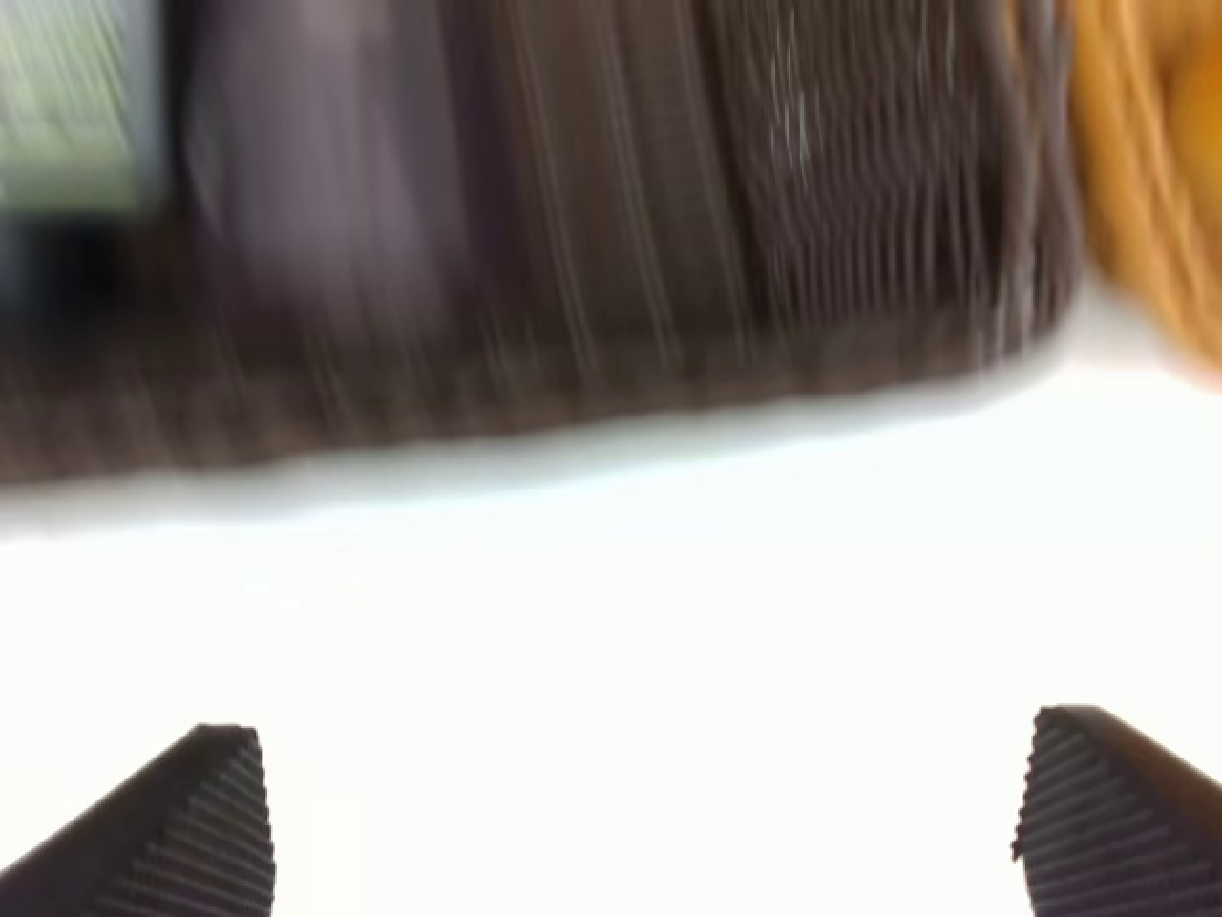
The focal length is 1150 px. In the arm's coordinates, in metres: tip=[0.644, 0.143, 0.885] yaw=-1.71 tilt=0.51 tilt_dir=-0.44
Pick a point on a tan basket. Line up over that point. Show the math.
Tan basket: pixel (1148, 234)
Spot straight below the gripper: (525, 643)
Offset right in the picture ~ 0.124 m
Offset up in the picture ~ 0.087 m
Picture right, in the arm's axes = (cos(yaw), sin(yaw)) = (cos(-1.71), sin(-1.71)) = (-0.139, -0.990)
Picture up, in the arm's axes = (-sin(yaw), cos(yaw)) = (0.990, -0.139)
Move = offset right * picture right + offset up * picture up = 0.124 * (-0.139, -0.990) + 0.087 * (0.990, -0.139) = (0.069, -0.135) m
Goal = tip + move = (0.644, 0.143) + (0.069, -0.135) = (0.713, 0.008) m
Distance to move = sqrt(0.069**2 + (-0.135)**2) = 0.152 m
Already lined up (within 0.02 m)? 0.152 >= 0.02, so no
